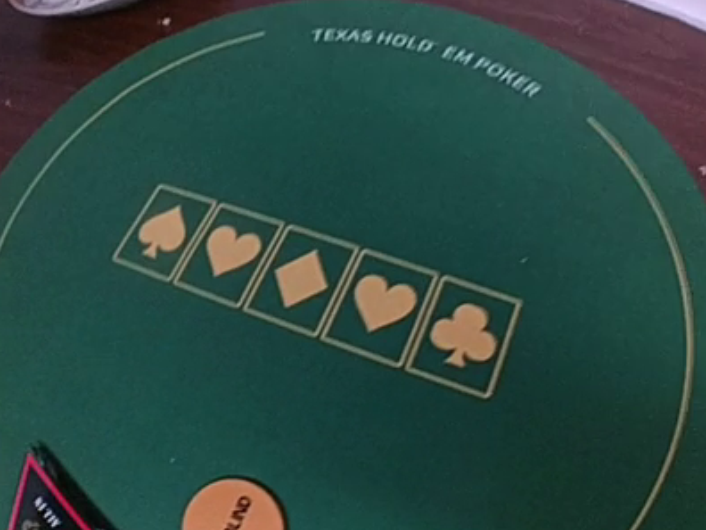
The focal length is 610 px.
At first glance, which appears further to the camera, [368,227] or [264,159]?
[264,159]

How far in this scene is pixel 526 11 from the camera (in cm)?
42.3

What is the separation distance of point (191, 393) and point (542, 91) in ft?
0.937

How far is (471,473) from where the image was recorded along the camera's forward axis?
0.866ft

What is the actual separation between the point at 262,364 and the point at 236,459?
49 millimetres

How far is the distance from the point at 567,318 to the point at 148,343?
0.724 ft

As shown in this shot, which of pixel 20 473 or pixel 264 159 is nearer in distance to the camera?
pixel 20 473

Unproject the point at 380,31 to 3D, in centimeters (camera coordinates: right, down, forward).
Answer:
(1.8, -16.9, 41.5)

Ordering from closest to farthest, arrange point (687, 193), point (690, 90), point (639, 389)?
point (639, 389)
point (687, 193)
point (690, 90)

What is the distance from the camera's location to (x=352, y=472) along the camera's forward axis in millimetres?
269

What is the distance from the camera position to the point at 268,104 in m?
0.386

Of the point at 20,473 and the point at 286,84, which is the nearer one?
the point at 20,473

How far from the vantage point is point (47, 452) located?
283 millimetres

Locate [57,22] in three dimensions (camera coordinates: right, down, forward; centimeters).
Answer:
(-26.4, -21.7, 46.8)

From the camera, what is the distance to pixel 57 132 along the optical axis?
0.394 metres

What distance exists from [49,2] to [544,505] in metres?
0.545

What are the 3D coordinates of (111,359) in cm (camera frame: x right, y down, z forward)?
(-13.1, 4.9, 30.6)

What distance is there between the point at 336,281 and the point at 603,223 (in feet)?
0.507

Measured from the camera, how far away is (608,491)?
0.830 feet

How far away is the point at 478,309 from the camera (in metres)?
0.305

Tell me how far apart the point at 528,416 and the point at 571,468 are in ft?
0.108

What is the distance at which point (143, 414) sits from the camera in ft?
0.952

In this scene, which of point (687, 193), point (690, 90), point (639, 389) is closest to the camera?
point (639, 389)
